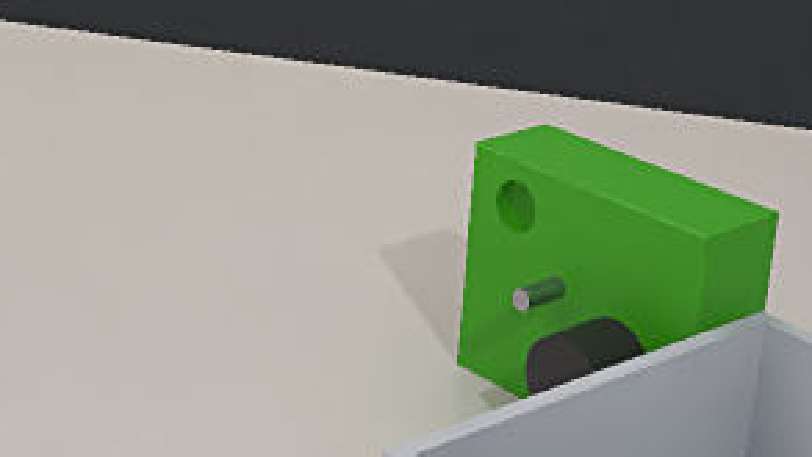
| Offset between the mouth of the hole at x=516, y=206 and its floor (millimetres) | 4 millimetres |
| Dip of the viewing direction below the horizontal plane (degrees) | 23 deg |
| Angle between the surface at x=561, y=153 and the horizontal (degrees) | 0 deg |
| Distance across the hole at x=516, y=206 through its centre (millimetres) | 13 millimetres |
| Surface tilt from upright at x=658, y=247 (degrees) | 0 deg |
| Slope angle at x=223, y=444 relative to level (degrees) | 0 deg |
